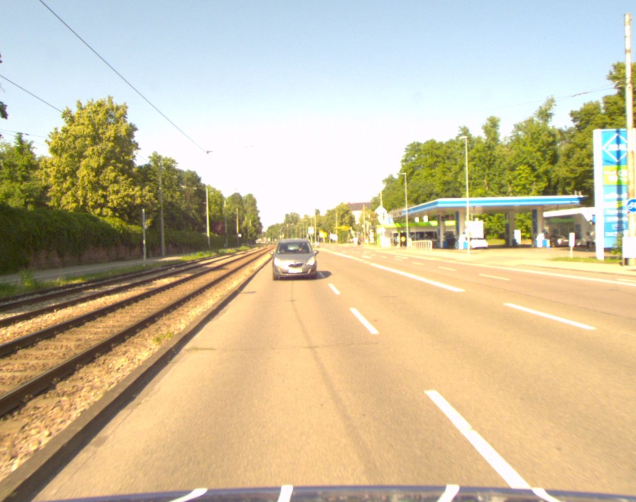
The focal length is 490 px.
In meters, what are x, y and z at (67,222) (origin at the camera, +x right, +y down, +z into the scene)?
(-15.33, -1.73, 28.77)

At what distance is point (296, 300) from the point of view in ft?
44.0

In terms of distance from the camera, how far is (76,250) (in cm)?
3008

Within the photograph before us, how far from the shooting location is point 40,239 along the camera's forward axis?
25.5 m

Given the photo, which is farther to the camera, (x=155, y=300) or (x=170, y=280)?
(x=170, y=280)

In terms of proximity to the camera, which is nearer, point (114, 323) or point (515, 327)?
point (515, 327)

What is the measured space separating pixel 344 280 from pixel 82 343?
12115 millimetres

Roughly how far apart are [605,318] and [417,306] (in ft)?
12.7

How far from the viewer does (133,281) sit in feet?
71.8

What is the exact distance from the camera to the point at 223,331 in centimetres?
915

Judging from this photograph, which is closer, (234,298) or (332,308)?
(332,308)

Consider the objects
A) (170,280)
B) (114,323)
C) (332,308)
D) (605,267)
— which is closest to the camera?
(114,323)

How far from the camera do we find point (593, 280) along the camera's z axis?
64.2 feet

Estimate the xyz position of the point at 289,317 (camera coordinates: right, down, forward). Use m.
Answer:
(-0.69, 1.46, 10.83)

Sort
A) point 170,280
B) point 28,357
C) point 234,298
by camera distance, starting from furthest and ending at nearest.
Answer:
1. point 170,280
2. point 234,298
3. point 28,357

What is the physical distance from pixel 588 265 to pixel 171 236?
42.1 metres

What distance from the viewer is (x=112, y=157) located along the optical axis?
43.8m

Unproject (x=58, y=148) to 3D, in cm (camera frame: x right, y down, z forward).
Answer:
(-2523, -989, 4549)

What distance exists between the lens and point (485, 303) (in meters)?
12.3

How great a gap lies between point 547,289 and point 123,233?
103 ft

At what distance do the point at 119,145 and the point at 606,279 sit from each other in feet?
132

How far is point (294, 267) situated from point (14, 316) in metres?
10.2

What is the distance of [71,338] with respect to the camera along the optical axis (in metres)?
9.04
